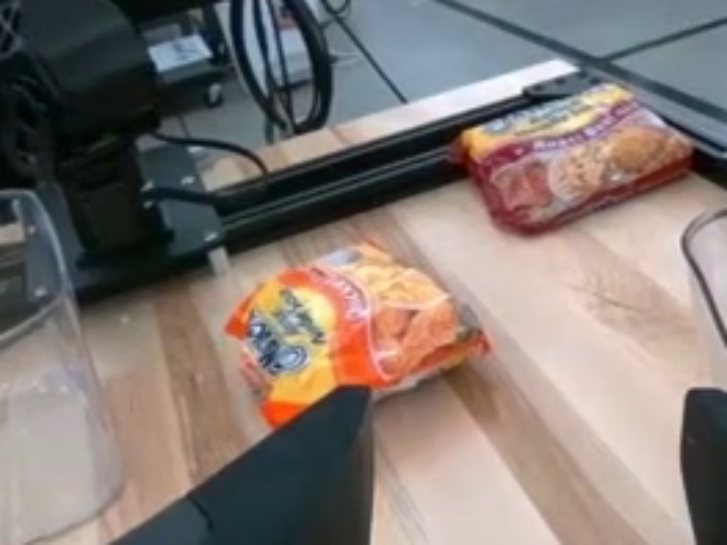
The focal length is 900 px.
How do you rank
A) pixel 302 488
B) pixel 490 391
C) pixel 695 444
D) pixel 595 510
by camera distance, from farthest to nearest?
pixel 490 391, pixel 595 510, pixel 695 444, pixel 302 488

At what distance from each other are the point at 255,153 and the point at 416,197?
0.18 metres

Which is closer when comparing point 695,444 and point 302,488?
point 302,488

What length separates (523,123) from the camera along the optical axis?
1.974 ft

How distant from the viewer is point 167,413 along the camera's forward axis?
493 millimetres

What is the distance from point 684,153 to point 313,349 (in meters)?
0.30

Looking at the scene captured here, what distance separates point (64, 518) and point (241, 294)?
0.20m

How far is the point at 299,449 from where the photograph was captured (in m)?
0.09

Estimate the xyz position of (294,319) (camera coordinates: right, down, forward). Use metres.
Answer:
(-0.032, 0.023, 0.441)

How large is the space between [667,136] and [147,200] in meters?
0.35

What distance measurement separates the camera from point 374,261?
0.48 meters

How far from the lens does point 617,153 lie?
1.851 feet

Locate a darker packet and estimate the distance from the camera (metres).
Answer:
(573,153), 0.566 metres

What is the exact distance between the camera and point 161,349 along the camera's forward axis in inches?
21.70

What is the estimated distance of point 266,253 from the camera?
25.01 inches

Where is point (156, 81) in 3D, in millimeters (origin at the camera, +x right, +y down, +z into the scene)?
(-127, -119, 578)

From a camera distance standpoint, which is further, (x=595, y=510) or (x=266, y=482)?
(x=595, y=510)

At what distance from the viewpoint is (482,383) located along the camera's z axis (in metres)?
0.45
